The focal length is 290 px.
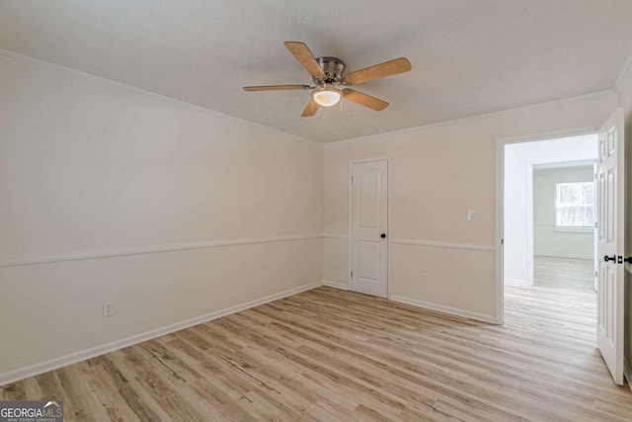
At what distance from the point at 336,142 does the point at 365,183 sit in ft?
2.97

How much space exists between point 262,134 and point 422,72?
2308mm

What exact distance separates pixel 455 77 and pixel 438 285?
256 cm

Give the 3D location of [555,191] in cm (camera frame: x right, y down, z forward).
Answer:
(659, -54, 795)

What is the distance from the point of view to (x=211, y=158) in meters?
3.47

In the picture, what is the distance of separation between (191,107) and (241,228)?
157 cm

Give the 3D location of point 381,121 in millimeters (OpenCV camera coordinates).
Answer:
(853, -1167, 3754)

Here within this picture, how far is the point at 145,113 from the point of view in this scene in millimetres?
2900

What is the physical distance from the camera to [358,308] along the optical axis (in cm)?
389

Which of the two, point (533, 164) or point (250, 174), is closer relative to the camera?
point (250, 174)

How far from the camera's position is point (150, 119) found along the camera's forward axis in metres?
2.94

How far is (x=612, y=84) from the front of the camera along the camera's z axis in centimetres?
265

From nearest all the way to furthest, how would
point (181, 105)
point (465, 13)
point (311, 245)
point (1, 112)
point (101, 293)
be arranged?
1. point (465, 13)
2. point (1, 112)
3. point (101, 293)
4. point (181, 105)
5. point (311, 245)

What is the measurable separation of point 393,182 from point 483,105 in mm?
1518

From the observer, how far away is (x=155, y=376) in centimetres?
229

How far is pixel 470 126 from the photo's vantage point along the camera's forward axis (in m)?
3.61

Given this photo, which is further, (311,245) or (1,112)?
(311,245)

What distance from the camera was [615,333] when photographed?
2.19m

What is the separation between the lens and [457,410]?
1.91 m

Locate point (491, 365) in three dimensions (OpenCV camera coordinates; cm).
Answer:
(150, 132, 247)

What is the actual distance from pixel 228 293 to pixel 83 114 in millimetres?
2384

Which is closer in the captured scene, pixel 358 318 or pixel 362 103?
pixel 362 103

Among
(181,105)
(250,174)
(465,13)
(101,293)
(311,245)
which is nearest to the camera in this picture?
(465,13)
